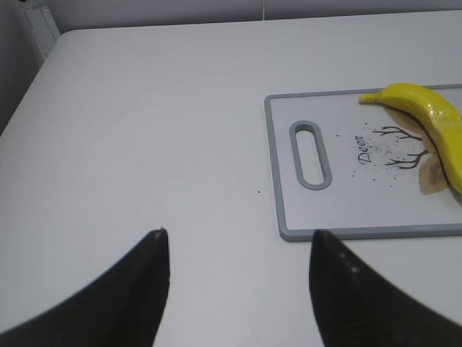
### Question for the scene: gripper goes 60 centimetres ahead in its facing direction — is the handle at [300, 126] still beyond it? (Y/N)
N.

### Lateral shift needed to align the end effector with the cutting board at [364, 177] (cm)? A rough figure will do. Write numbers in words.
Right: fifteen centimetres.

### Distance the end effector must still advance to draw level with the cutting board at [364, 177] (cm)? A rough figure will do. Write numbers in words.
Twenty-seven centimetres.

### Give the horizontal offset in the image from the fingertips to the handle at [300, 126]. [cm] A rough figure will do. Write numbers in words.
Right: eight centimetres.

